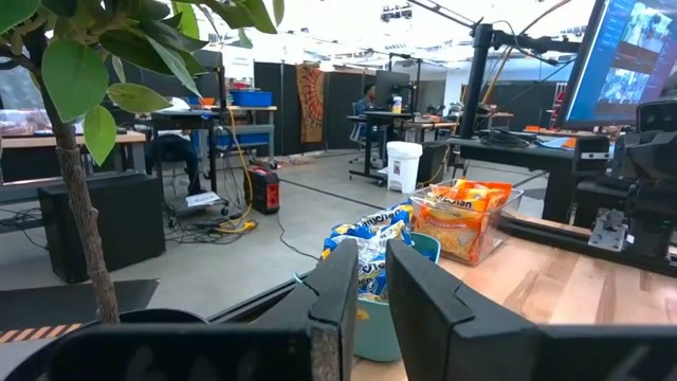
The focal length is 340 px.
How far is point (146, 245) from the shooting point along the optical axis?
2.396 meters

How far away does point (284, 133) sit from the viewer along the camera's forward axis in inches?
241.86

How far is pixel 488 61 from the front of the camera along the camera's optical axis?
4.065 ft

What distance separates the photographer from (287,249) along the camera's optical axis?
2.729 metres

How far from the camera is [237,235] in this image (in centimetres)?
297.9

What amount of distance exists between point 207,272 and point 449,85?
4874 mm

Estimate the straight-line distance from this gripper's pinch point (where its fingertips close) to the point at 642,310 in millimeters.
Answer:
568

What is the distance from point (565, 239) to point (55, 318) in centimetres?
230.9

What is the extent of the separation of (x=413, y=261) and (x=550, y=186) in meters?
1.155

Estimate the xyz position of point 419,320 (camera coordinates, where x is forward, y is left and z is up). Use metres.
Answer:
(0.074, -0.017, -0.027)

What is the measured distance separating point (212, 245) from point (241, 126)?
2.661 metres

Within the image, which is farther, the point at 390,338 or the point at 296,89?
the point at 296,89

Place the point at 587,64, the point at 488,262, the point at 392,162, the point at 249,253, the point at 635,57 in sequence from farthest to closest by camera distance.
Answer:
the point at 392,162
the point at 249,253
the point at 635,57
the point at 587,64
the point at 488,262

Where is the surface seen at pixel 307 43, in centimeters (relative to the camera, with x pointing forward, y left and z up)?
(612.9, 61.6, 269.0)

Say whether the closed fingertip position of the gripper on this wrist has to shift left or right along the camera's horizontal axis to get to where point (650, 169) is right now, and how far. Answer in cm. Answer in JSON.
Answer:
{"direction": "right", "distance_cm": 39.0}

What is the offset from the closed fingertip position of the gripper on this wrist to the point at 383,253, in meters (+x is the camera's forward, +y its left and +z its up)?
(0.299, -0.040, -0.052)

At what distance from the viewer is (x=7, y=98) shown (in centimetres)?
267.1

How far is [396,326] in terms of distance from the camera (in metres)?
0.093

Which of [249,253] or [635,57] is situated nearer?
[635,57]

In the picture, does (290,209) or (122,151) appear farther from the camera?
(290,209)

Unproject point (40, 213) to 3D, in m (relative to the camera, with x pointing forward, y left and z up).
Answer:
(2.260, 2.008, -0.130)

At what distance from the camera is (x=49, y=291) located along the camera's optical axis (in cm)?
200.8

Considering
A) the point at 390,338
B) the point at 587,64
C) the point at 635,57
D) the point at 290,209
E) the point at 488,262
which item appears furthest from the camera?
the point at 290,209

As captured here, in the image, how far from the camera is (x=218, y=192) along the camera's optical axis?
3.829m

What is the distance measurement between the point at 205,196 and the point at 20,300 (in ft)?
5.606

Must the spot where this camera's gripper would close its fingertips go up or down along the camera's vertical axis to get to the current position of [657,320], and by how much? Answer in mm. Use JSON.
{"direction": "down", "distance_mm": 151}

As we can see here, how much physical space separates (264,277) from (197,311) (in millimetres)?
498
